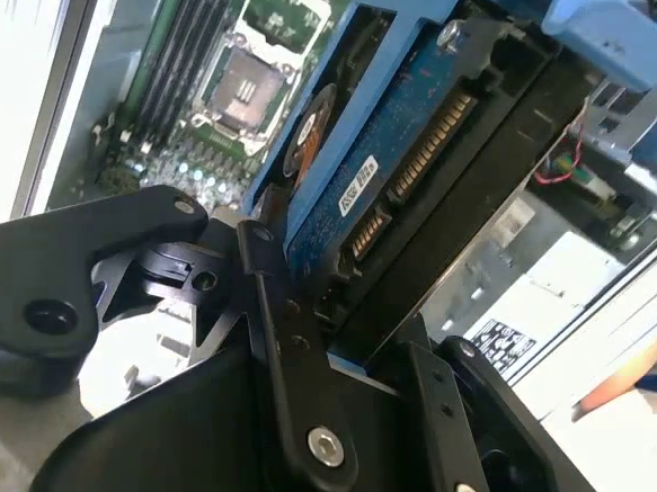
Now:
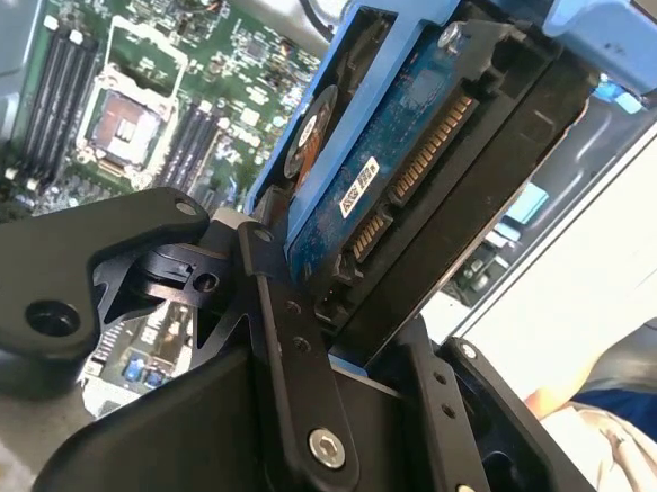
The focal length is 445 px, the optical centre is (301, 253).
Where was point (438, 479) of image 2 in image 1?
on the gripper
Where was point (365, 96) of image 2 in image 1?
moved
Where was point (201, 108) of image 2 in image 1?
hidden
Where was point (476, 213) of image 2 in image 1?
on the gripper
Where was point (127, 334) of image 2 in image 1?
hidden
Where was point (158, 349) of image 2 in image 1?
hidden
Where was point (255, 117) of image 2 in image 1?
hidden
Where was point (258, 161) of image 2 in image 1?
hidden
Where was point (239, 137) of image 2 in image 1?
hidden
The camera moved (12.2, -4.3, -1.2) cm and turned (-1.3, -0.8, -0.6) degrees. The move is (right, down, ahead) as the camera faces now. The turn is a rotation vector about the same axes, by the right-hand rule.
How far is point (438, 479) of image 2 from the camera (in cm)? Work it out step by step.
In image 1: it moves with the camera, so can't triangulate
Depth by eye: about 7.1 cm
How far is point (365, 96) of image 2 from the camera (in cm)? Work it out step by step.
In image 1: it moved, so can't triangulate
Depth by eye: about 11.3 cm
